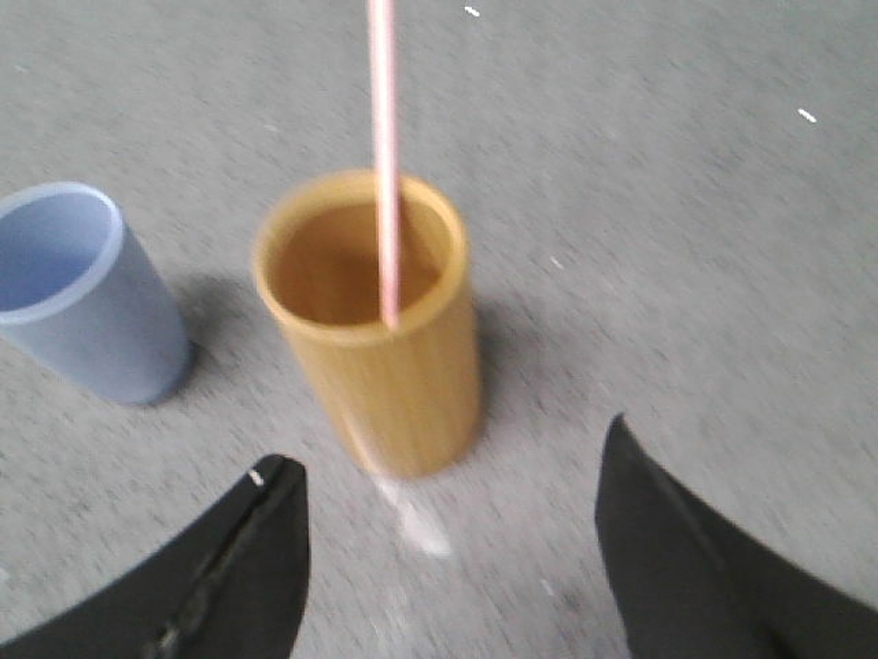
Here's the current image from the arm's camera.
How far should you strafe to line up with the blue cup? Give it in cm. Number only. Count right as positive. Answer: -15.6
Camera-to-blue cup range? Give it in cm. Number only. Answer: 29.8
